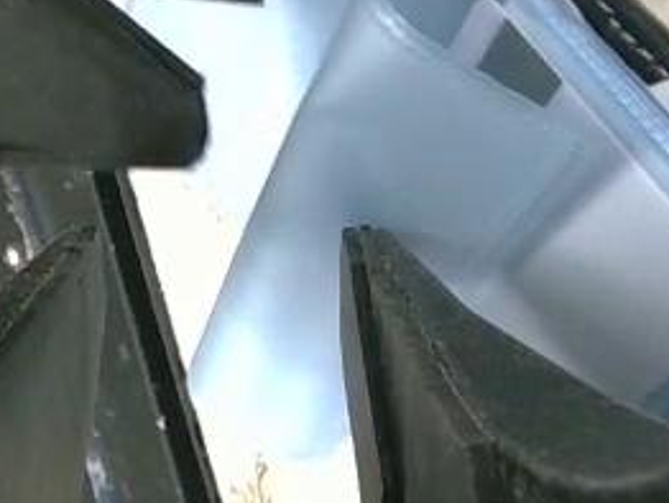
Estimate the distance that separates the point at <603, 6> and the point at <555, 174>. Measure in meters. 0.023
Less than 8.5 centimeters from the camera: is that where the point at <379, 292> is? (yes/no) No
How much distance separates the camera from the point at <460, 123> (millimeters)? 133
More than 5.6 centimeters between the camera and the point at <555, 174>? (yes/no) Yes
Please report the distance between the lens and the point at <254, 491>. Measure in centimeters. 26.3
